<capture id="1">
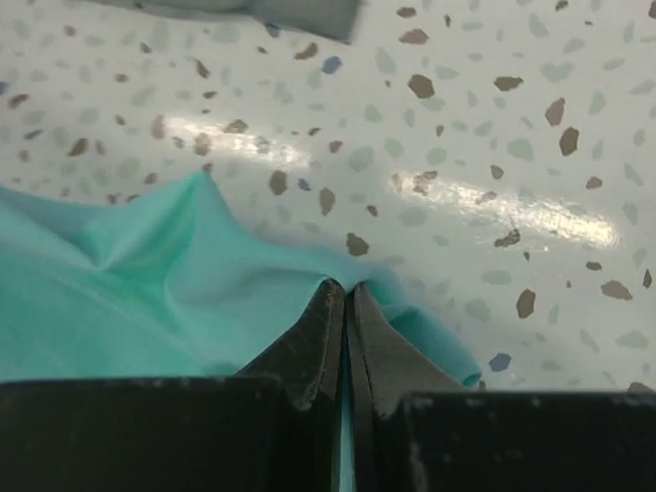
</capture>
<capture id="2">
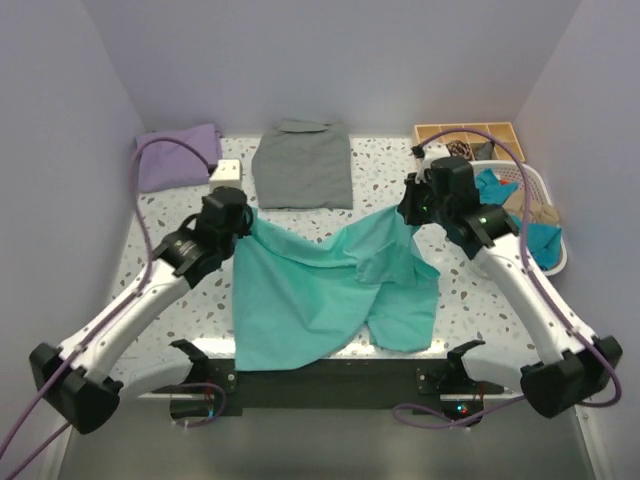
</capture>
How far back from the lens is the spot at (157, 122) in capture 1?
The range from the camera to the spot at (157, 122) in capture 1 is 16.6 inches.
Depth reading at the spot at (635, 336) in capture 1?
The spot at (635, 336) in capture 1 lies at roughly 13.6 inches from the camera.
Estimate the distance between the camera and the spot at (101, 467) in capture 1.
The photo places the spot at (101, 467) in capture 1 at a depth of 1.2 inches.
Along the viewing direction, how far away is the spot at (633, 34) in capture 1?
From the lens, the spot at (633, 34) in capture 1 is about 13.6 inches away.
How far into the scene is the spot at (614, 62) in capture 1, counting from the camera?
The spot at (614, 62) in capture 1 lies at roughly 13.7 inches from the camera.
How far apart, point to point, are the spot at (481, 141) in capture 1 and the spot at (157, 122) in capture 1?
Between the spot at (481, 141) in capture 1 and the spot at (157, 122) in capture 1, the distance is 10.1 inches.
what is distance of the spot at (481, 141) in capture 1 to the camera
In camera coordinates, the spot at (481, 141) in capture 1 has a depth of 14.5 inches.
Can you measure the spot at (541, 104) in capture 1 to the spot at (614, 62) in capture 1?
The distance of the spot at (541, 104) in capture 1 from the spot at (614, 62) in capture 1 is about 2.3 inches.
